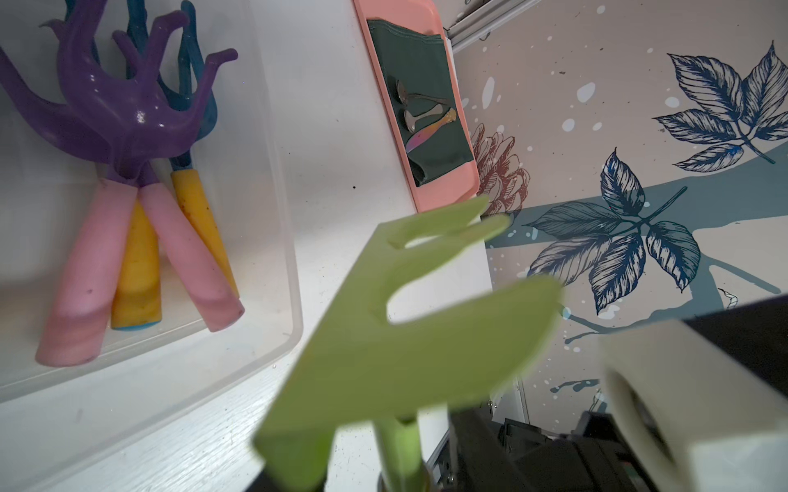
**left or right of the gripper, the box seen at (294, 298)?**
Left.

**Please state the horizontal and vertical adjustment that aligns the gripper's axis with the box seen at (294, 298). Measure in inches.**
3.9 in left, then 3.6 in down.

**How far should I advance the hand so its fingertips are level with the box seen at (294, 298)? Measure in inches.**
6.7 in.

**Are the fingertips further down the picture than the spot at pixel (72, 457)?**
No.

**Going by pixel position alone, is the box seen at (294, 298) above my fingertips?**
Yes.

